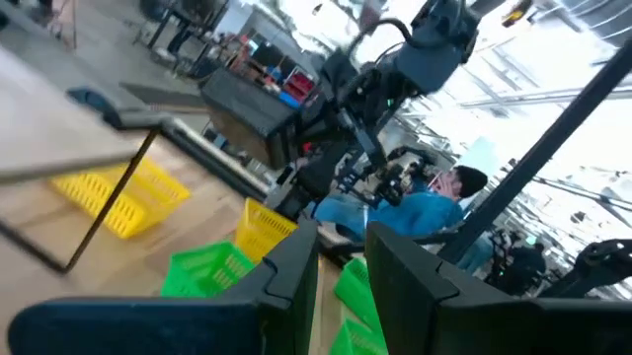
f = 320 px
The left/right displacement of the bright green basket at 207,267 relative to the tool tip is 15 centimeters left.
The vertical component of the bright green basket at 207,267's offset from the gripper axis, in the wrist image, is 19 centimeters down.
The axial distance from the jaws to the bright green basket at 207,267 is 25 centimeters.
